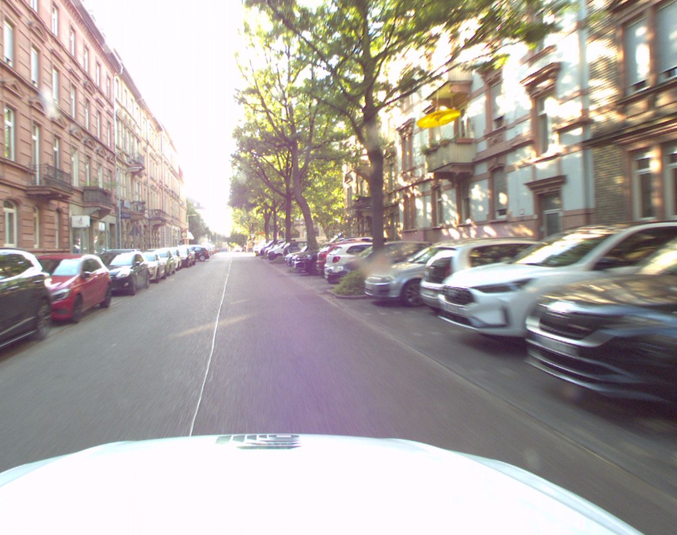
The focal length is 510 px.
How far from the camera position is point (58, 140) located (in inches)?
951

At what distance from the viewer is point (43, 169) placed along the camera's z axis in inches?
857

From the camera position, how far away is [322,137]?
26.5 meters

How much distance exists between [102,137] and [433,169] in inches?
854

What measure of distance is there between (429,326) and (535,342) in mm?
4129

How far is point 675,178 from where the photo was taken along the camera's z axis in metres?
14.7

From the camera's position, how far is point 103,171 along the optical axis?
106ft

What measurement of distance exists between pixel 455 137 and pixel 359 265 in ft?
32.6

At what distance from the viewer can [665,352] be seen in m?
4.35

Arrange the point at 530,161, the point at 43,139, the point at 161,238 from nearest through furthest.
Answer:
1. the point at 530,161
2. the point at 43,139
3. the point at 161,238

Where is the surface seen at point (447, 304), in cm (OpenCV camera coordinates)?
(148, 51, 787)

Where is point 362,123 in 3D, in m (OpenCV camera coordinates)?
(0.54, -3.94, 14.38)

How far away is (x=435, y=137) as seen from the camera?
29454mm

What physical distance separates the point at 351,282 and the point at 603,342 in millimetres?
10175

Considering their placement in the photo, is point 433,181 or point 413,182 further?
point 413,182

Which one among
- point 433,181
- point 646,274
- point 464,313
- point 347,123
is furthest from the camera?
point 433,181

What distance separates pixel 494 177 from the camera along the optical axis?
76.7ft

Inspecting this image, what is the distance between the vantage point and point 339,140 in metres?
24.8

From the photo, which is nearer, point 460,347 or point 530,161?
point 460,347

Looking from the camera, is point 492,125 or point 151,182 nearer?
point 492,125

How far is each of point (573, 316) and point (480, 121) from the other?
2086 cm

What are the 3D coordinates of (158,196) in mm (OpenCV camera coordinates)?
(-21021, -7997, 56165)

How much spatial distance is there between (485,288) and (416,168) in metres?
25.1
